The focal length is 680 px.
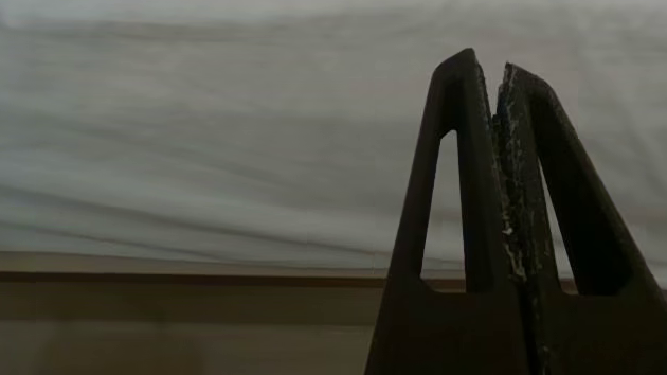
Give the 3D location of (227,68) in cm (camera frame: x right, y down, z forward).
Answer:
(-5.6, -6.4, 37.8)

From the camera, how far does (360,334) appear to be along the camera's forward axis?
2.628 ft

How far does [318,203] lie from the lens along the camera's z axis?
445 mm

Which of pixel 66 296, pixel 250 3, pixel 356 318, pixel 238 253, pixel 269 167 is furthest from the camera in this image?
pixel 66 296

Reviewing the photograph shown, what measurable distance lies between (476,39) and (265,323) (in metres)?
0.553

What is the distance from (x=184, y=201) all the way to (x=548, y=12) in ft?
0.835

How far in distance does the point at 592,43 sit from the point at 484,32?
2.16 inches

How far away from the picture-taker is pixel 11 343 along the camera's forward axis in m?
0.872

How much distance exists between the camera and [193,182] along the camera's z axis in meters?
0.444

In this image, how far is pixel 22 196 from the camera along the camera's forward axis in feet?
1.556

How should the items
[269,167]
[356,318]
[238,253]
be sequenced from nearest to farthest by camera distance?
1. [269,167]
2. [238,253]
3. [356,318]

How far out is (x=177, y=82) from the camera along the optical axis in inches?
15.33

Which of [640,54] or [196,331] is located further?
[196,331]

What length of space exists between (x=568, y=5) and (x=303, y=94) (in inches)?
5.83

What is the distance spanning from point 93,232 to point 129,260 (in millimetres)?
44

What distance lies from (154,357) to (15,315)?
0.603 feet

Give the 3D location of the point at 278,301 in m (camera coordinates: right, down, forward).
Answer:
(-0.060, 0.130, 0.842)

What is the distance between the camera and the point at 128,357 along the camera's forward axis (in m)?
0.837

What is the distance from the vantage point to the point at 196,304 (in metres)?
0.855

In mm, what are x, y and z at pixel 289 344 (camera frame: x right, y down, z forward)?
(-45, 172, 804)

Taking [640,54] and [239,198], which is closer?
[640,54]

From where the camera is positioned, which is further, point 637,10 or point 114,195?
point 114,195

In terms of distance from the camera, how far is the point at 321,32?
354mm
